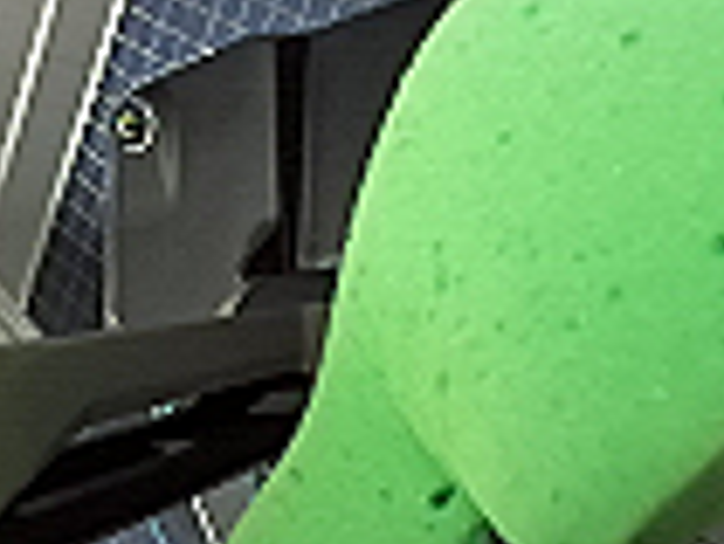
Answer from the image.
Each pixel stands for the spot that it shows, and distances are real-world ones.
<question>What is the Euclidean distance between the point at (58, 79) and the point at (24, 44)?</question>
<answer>8.0 cm.</answer>
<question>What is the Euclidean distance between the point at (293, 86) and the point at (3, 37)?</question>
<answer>71.2 cm.</answer>
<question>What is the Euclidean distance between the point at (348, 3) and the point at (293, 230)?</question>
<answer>47.2 cm.</answer>
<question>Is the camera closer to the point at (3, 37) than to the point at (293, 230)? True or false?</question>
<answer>False.</answer>
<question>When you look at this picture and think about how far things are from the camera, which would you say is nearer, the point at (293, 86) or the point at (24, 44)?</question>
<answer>The point at (293, 86).</answer>
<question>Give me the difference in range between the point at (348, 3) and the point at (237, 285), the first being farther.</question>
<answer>31.5 cm.</answer>
